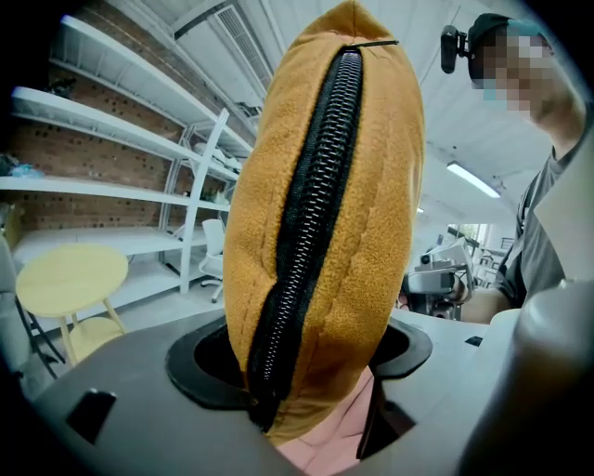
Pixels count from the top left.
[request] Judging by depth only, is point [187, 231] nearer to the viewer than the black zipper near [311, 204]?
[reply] no
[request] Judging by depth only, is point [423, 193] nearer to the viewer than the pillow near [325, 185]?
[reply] no
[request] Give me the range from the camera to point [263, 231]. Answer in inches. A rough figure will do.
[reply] 3
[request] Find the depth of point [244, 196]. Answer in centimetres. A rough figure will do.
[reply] 7
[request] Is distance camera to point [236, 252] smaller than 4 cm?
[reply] no
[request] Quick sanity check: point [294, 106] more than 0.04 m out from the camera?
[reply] yes
